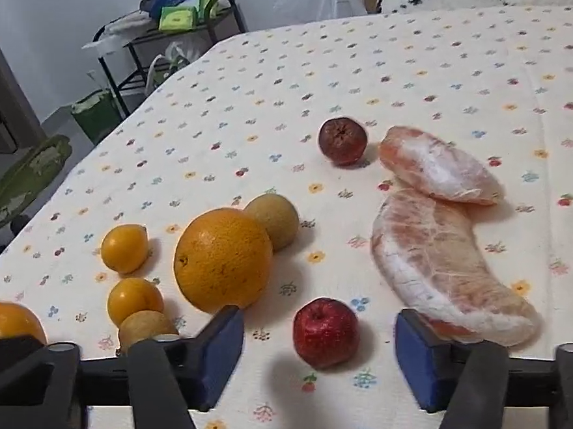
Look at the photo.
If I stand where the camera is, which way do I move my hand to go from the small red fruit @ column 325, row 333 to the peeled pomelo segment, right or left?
right
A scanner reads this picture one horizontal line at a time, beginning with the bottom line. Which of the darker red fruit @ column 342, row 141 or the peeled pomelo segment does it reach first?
the peeled pomelo segment
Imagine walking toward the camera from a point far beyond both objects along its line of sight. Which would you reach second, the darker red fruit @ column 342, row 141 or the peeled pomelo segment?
the peeled pomelo segment
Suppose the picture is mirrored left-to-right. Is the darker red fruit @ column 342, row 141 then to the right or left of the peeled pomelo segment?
right
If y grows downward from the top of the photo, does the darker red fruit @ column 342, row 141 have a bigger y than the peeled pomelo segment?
no
